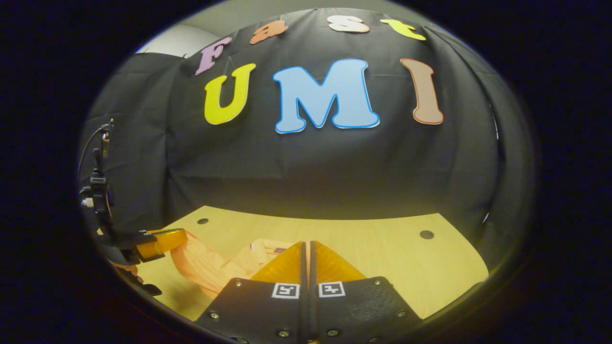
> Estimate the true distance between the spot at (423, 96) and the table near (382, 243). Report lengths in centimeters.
56.2
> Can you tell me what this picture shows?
A fisheye view over a gripper's fingers shows a pale table with a peach-orange cloth on it, a second gripper-like device at the left, and colourful letters on a black curtain behind.
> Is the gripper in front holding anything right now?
No, it doesn't appear to be holding anything.
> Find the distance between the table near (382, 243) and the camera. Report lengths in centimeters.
36.1
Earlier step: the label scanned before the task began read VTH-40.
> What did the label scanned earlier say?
VTH-40
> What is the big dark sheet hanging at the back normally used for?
Covering or screening off a background
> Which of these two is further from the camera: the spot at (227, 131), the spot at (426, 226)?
spot at (227, 131)
